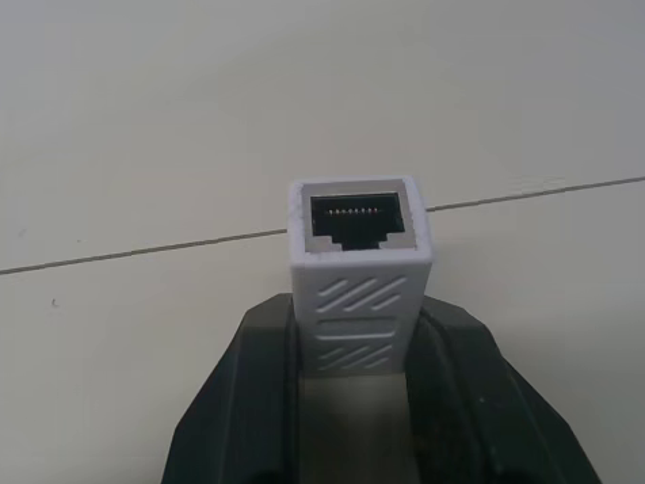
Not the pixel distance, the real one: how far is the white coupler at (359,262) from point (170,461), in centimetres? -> 3.5
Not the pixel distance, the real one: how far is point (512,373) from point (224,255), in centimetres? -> 6.9
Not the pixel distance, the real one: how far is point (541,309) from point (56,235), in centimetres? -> 11.0
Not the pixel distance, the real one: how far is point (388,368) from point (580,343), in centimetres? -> 3.8
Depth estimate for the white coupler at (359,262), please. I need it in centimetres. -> 7.5
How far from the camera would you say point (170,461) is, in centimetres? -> 6.0
